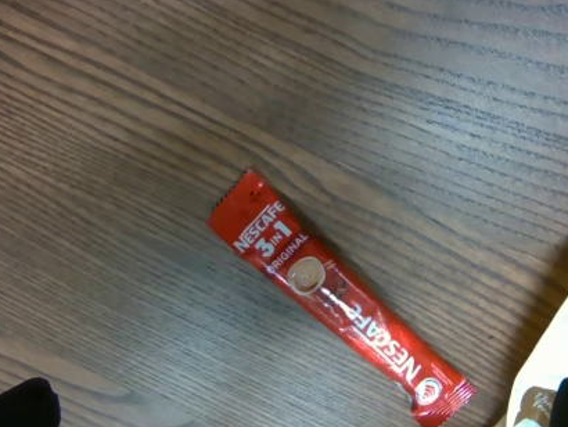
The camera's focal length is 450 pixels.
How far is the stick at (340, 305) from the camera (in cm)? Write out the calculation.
True size ~ 15.7 cm
Opposite edges: (227, 193), (452, 417)
Size in pixels = sqrt((452 - 227)**2 + (417 - 193)**2) = 317 px
Distance from the camera = focal length * true size / size in pixels = 450 * 15.7 / 317 = 22.3 cm
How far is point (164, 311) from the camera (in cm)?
23.5
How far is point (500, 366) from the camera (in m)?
0.227
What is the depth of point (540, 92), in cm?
19.0
